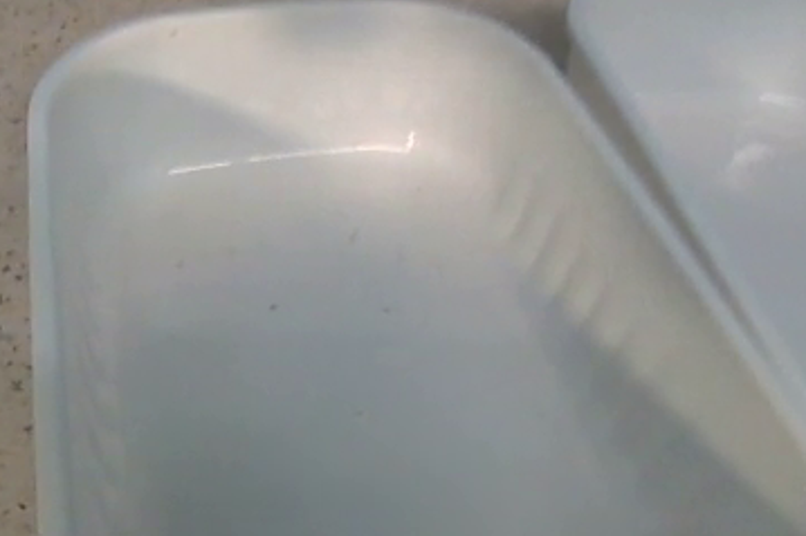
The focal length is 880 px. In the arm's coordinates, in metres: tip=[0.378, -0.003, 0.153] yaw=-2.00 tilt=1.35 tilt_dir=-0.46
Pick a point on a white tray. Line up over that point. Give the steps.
White tray: pixel (403, 409)
Where the gripper would land: below the picture
Error right in the picture ≈ 0.022 m
Error up in the picture ≈ 0.099 m
Picture right, in the arm's axes = (cos(yaw), sin(yaw)) = (cos(-2.00), sin(-2.00)) = (-0.416, -0.909)
Picture up, in the arm's axes = (-sin(yaw), cos(yaw)) = (0.909, -0.416)
Move = error right · picture right + error up · picture up = 0.022 · (-0.416, -0.909) + 0.099 · (0.909, -0.416) = (0.081, -0.061) m
New position = tip + move = (0.378, -0.003) + (0.081, -0.061) = (0.459, -0.064) m
Length of the move = √(0.081² + (-0.061)²) = 0.101 m
Lined up before moving (within 0.02 m)? 0.101 ≥ 0.02, so no
